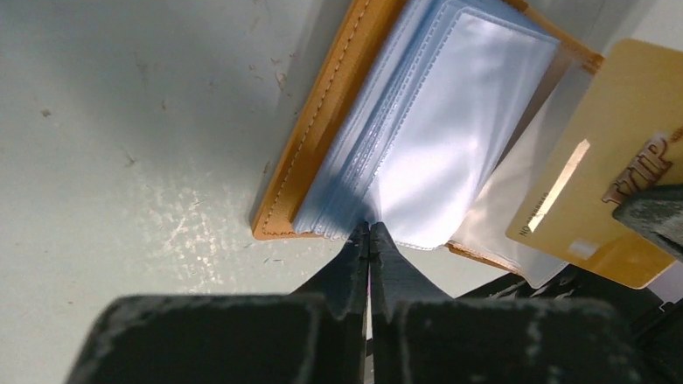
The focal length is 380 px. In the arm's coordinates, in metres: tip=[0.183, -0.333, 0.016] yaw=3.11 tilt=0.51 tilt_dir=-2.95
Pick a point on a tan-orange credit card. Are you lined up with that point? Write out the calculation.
Tan-orange credit card: pixel (652, 133)
Spot straight below the gripper: (359, 217)
Gap right in the picture ≈ 0.071 m
Gap up in the picture ≈ 0.051 m
Picture right, in the arm's axes = (cos(yaw), sin(yaw)) = (cos(3.11), sin(3.11)) = (-1.000, 0.032)
Picture up, in the arm's axes = (-sin(yaw), cos(yaw)) = (-0.032, -1.000)
Move = gap right × picture right + gap up × picture up = 0.071 × (-1.000, 0.032) + 0.051 × (-0.032, -1.000) = (-0.073, -0.049) m
New position = tip + move = (0.183, -0.333) + (-0.073, -0.049) = (0.110, -0.382) m
Length of the move = √((-0.073)² + (-0.049)²) = 0.088 m
Lined up (within 0.02 m)? 0.088 ≥ 0.02, so no
